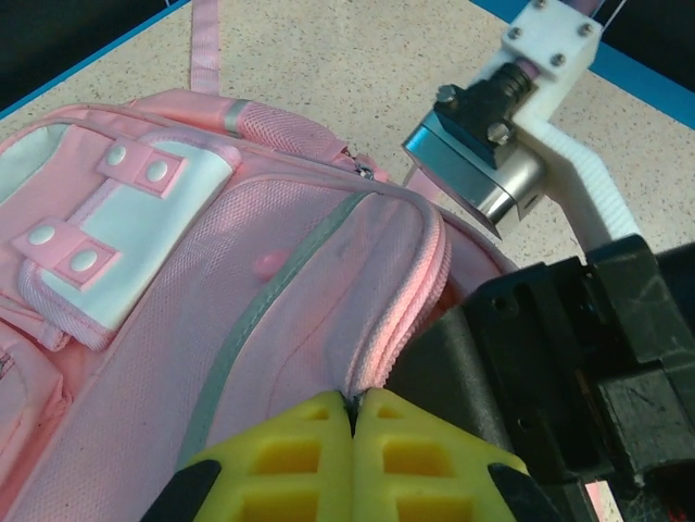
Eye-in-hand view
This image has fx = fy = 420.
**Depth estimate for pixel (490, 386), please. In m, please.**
0.097 m

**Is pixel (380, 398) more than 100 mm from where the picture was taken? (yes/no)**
no

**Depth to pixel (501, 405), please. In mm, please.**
96 mm

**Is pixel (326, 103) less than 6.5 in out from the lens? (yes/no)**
no

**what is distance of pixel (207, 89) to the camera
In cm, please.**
39.4 cm

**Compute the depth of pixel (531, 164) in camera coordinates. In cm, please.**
12.0 cm

